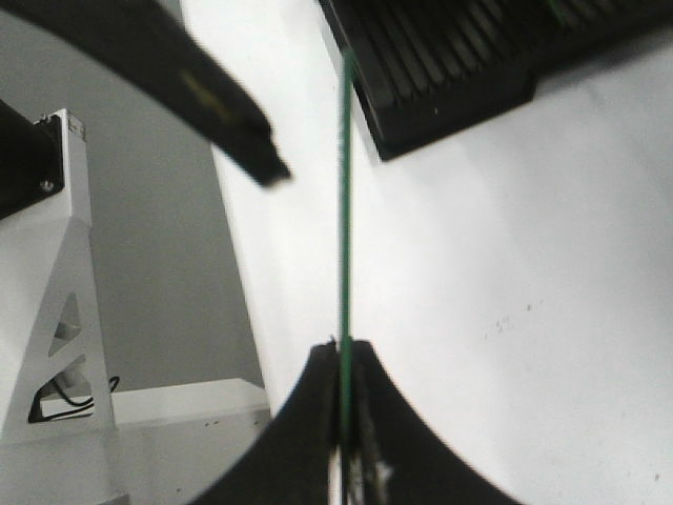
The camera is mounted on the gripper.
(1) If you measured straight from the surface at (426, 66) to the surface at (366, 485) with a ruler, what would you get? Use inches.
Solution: 10.3
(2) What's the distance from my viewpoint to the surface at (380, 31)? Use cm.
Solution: 32.2
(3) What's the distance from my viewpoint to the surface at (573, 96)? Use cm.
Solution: 29.4
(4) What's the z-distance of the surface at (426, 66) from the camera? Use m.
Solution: 0.291
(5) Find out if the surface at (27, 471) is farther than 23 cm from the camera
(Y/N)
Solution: Y
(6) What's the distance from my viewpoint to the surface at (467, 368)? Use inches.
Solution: 9.8
